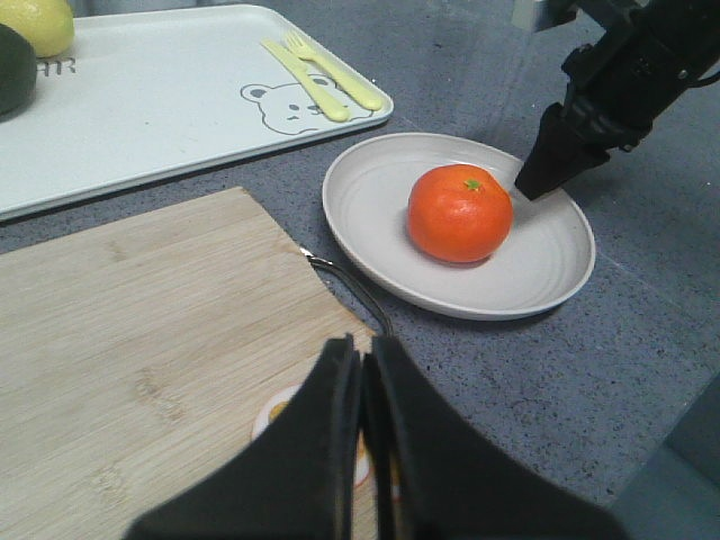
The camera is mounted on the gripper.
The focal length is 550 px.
Quick one: depth of the spot at [303, 268]? In mm, please. Answer in JSON. -> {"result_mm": 342}
Quick one: depth of the spot at [52, 145]? In mm, please. Answer in JSON. -> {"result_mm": 409}
Quick one: depth of the spot at [630, 257]? In mm, please. Answer in JSON. -> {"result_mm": 434}
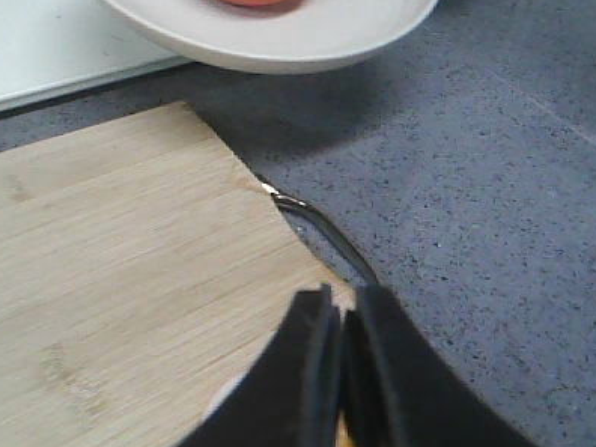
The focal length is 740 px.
Quick one: depth of the spot at [149, 428]? In mm, please. Answer in JSON. -> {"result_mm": 268}
Quick one: depth of the spot at [494, 21]? In mm, please. Answer in JSON. -> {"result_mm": 530}
Quick one: depth of the spot at [274, 267]? In mm, please. Answer in JSON. -> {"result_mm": 321}
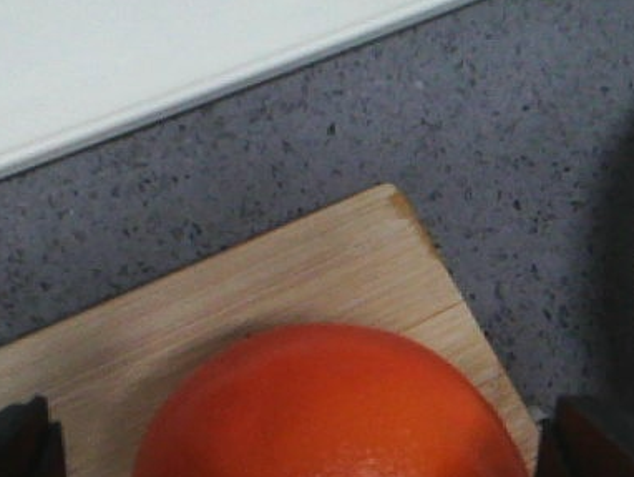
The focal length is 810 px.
Quick one: depth of the spot at [196, 220]? In mm, please. Answer in JSON. -> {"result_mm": 201}
Quick one: depth of the spot at [399, 218]? In mm, please. Answer in JSON. -> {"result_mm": 193}
Quick one: depth of the spot at [608, 208]? In mm, please. Answer in JSON. -> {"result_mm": 223}
